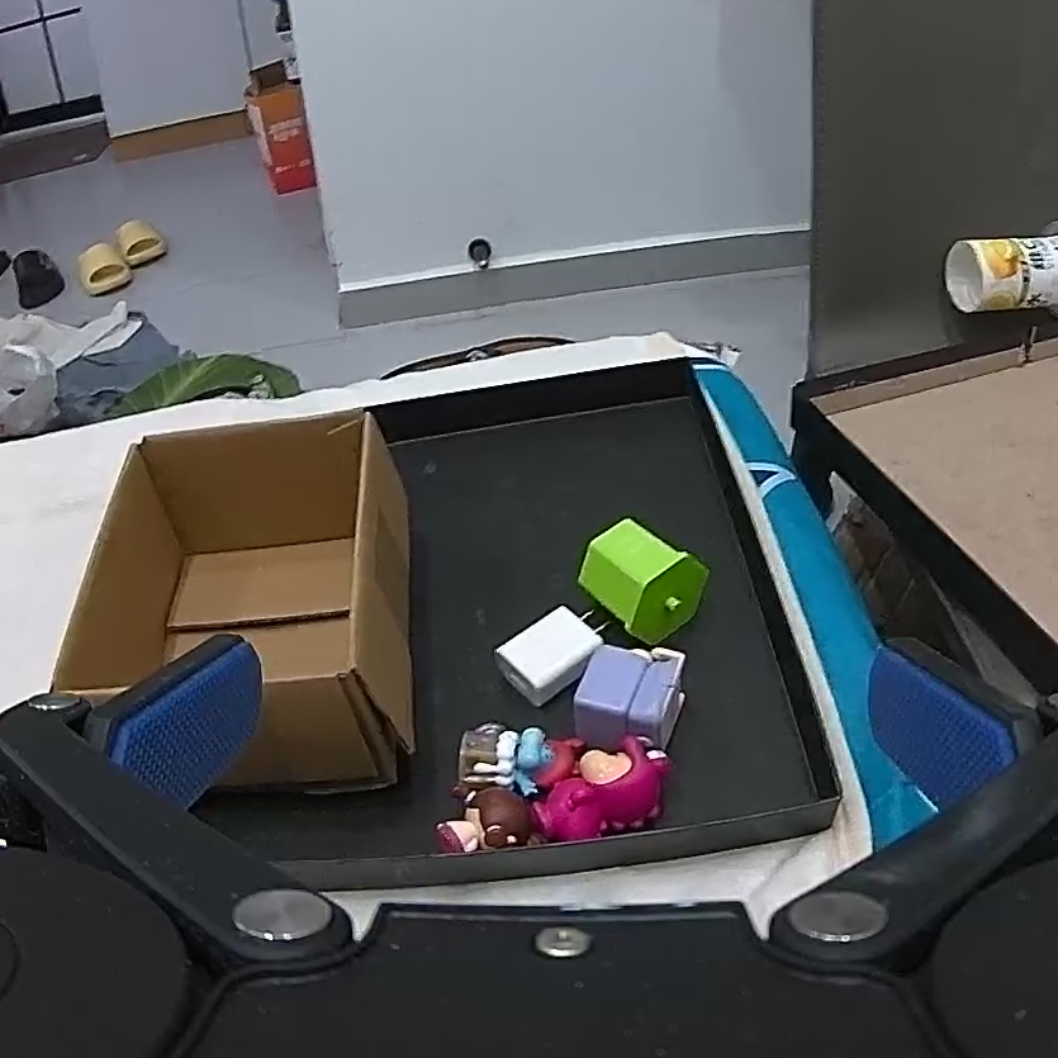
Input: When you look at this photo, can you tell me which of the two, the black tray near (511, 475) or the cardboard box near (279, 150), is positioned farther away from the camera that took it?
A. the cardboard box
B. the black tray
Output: A
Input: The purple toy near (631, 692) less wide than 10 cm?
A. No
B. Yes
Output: B
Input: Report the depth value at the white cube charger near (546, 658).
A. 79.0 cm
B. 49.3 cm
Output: B
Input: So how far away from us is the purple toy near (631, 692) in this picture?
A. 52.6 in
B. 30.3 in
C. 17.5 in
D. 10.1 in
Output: C
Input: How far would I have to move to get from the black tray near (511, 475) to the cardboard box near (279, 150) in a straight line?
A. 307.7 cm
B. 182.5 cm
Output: B
